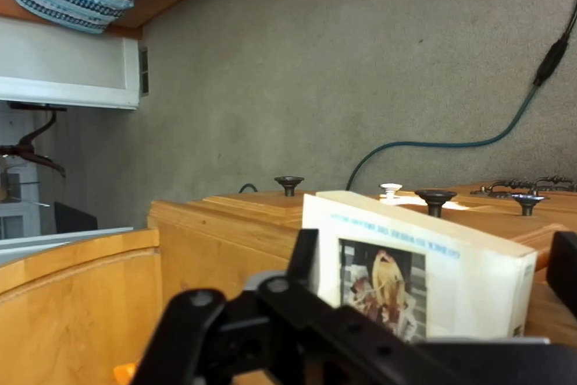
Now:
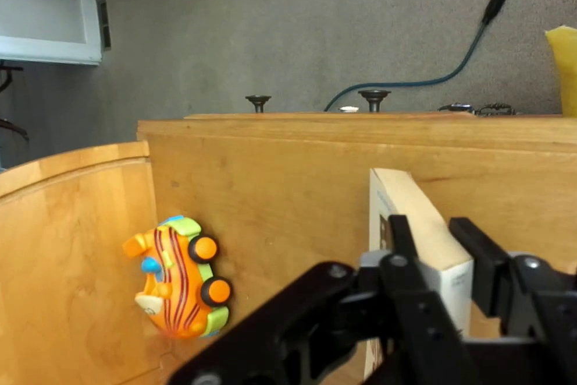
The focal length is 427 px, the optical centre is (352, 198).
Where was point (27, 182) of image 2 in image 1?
[9, 285]
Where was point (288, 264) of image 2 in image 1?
out of view
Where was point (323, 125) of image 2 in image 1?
hidden
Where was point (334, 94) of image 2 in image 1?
[368, 151]
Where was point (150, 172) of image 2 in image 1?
[159, 265]
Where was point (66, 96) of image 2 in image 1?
[103, 138]
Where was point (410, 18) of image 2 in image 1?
[452, 76]
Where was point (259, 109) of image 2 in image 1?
[290, 193]
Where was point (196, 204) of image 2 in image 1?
hidden
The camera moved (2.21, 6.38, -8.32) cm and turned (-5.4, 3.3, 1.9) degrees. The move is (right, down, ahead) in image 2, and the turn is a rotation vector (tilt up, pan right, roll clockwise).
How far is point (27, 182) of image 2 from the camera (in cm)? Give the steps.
In image 1: (9, 285)
Lens distortion: small
With the camera's turn undone = (9, 285) rotated by (5.4, -3.3, -1.9) degrees = (-25, 259)
Disparity in y = 259 - 182 = 77 px
Pixels from centre = 259 - 198 = 61 px
Depth = (focal length * move down - pixels from centre * move ahead) / disparity = (427 * 6.38 - 61 * (-8.32)) / 77 = (2724.26 - (-507.52)) / 77 = 3231.78 / 77 = 42.0 cm
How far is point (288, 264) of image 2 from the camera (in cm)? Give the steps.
In image 1: out of view, so can't triangulate
Estimated depth: about 34.9 cm
